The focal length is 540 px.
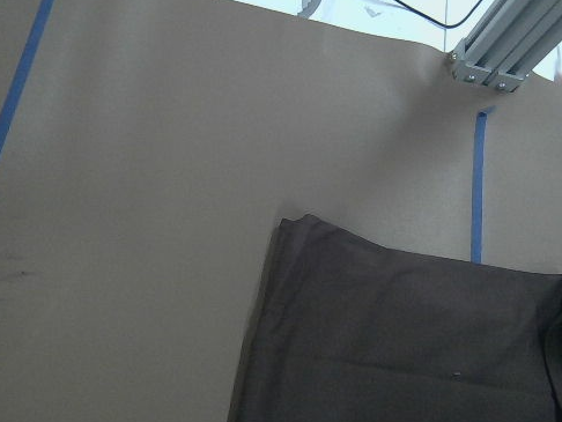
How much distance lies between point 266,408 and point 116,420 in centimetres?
10.4

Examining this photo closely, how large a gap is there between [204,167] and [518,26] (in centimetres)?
28.2

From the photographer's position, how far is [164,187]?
0.433 meters

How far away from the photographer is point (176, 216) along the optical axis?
0.426 m

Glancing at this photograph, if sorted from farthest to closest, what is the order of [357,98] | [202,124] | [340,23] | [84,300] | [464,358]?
[340,23] > [357,98] > [202,124] > [464,358] > [84,300]

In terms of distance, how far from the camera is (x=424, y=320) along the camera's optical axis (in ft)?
1.405

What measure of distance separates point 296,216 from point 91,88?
0.197 meters

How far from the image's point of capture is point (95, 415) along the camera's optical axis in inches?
14.45

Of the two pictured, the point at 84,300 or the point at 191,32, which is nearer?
the point at 84,300

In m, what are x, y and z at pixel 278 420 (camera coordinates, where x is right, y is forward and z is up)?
(-0.002, 0.382, -0.151)

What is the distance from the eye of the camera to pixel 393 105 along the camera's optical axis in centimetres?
49.7

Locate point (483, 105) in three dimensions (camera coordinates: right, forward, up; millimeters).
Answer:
(194, 513, 101)

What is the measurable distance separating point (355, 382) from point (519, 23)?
0.317m

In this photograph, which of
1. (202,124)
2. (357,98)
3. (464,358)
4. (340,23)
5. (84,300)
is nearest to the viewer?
(84,300)

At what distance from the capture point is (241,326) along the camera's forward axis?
0.404 metres

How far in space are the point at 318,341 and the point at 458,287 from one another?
131 millimetres

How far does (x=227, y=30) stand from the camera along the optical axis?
0.494 m

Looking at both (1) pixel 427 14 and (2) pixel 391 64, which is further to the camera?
(1) pixel 427 14

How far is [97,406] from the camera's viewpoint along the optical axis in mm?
369

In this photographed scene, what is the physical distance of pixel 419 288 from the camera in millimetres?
438

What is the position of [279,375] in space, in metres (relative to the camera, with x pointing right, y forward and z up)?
(-0.001, 0.393, -0.122)

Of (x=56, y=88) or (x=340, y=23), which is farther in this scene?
(x=340, y=23)

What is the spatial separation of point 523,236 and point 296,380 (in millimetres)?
243
